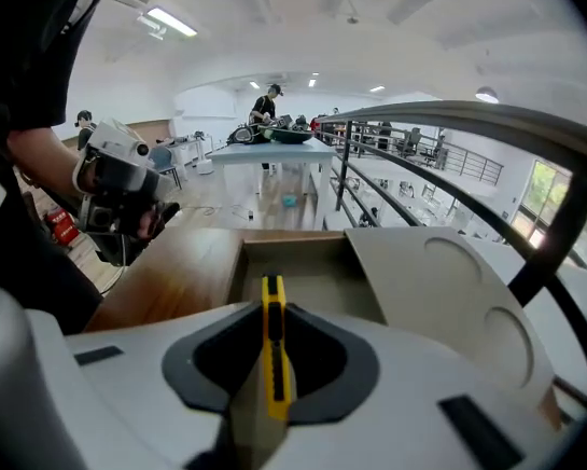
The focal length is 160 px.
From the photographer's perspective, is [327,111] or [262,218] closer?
[262,218]

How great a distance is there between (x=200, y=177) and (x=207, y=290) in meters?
3.916

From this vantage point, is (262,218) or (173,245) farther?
(262,218)

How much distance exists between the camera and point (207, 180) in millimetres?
3050

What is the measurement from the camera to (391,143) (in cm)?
397.3

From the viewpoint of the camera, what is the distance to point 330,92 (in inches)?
161.78

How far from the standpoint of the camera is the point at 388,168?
12.308 feet

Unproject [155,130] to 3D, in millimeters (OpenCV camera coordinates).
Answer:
(-3412, -2601, 2757)

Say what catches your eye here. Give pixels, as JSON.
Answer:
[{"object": "open grey box", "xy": [301, 274]}]

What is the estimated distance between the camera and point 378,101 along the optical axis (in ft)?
13.767

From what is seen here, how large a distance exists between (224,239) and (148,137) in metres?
4.678

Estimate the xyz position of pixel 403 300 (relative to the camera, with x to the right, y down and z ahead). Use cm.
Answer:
(9.6, 5.7, 12.5)

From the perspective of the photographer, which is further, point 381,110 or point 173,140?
point 173,140

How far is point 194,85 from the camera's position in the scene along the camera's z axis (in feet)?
9.115

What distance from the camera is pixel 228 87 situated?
4377 mm

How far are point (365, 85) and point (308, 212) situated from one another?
5295mm

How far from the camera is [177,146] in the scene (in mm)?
2555

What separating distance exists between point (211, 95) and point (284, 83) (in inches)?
99.00
